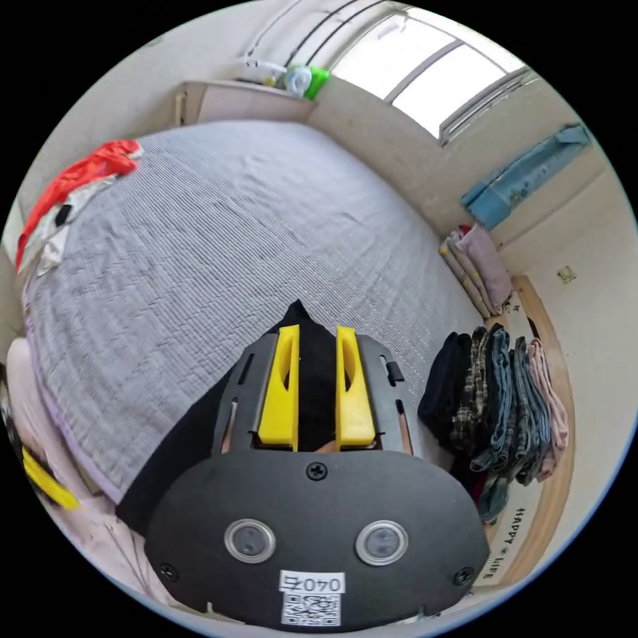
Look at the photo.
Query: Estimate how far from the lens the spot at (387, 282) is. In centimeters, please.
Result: 58.5cm
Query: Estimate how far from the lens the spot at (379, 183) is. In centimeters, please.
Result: 107.8cm
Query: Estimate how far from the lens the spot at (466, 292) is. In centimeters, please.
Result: 107.3cm
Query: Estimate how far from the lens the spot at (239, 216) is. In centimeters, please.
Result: 39.2cm
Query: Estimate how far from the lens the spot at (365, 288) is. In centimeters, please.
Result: 51.8cm
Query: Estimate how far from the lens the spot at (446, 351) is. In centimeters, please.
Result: 53.2cm
